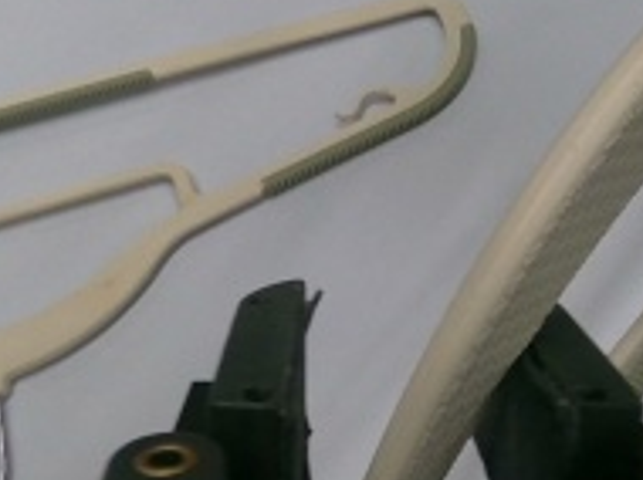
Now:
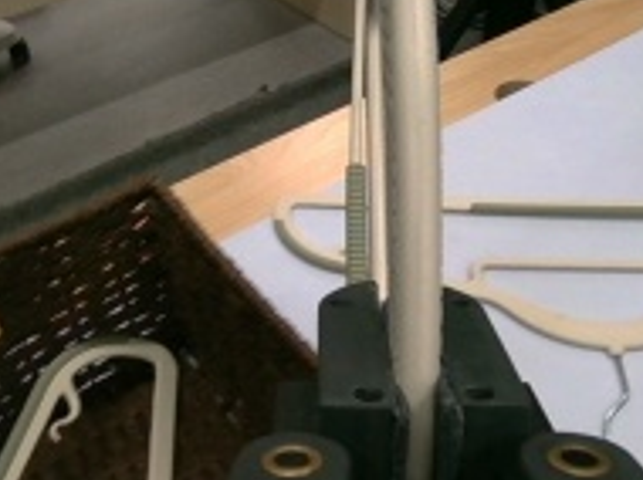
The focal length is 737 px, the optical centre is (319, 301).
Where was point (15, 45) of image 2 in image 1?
out of view
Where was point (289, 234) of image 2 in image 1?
out of view
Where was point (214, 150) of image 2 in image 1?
out of view
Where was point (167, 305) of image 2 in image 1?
out of view
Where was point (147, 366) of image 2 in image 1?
out of view
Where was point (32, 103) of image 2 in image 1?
out of view
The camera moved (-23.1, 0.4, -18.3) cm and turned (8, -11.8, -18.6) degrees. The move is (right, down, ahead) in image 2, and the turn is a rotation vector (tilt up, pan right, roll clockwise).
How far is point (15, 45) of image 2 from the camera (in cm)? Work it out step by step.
Match in image 1: out of view, so can't triangulate
Estimated depth ≈ 180.7 cm
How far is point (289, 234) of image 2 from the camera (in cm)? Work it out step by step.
Match in image 1: out of view, so can't triangulate
Estimated depth ≈ 48.6 cm
